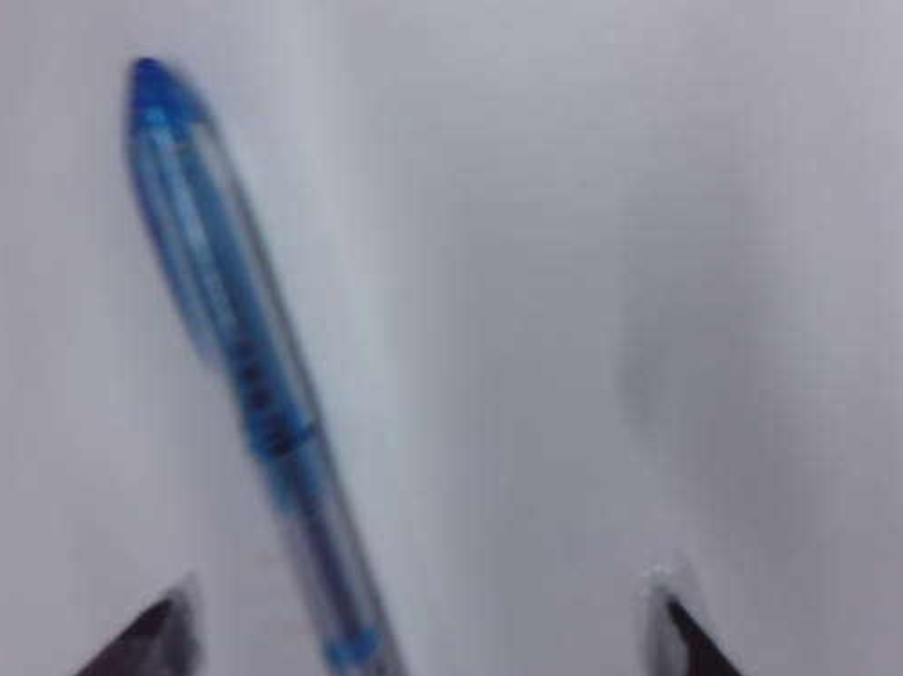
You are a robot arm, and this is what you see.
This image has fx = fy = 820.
Operator: how far is the pen seen at (x=246, y=379) away from the gripper tips
Robot: ~5.8 cm.
